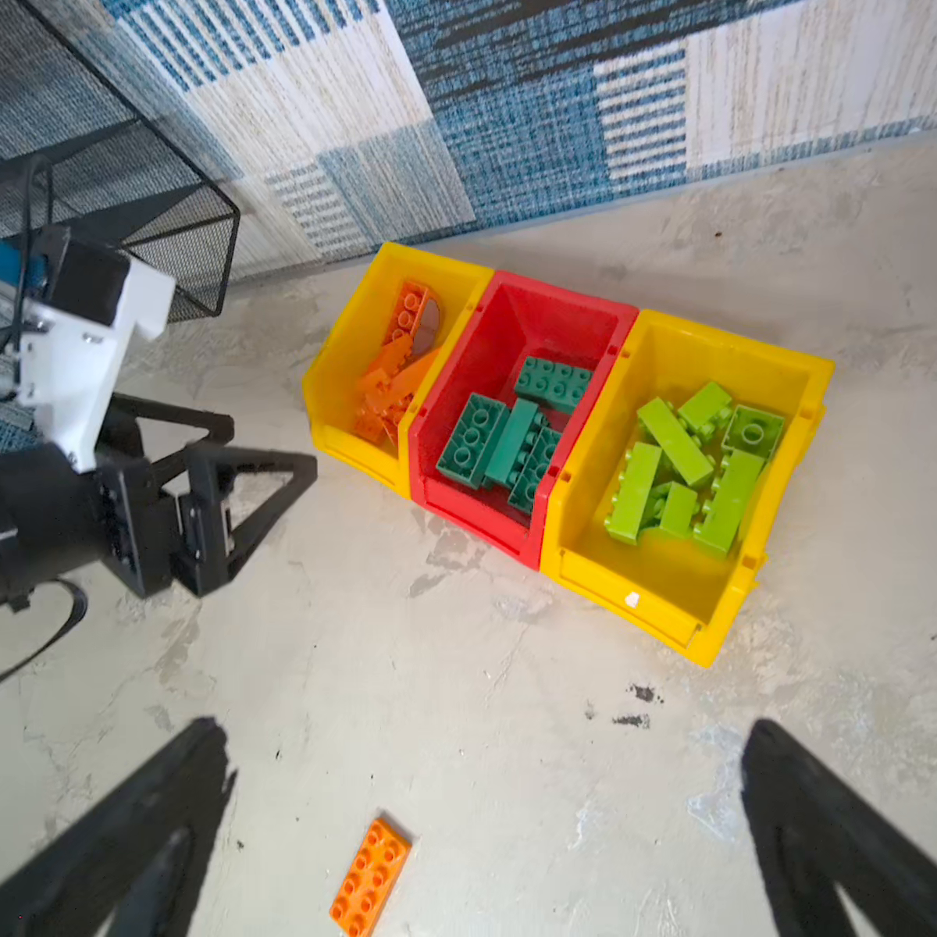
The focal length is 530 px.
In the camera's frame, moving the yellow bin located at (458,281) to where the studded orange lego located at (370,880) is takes 6 cm left, 41 cm down and 8 cm back.
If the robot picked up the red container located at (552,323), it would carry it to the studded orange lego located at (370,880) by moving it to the left in the frame.
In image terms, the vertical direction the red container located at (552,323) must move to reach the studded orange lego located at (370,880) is down.
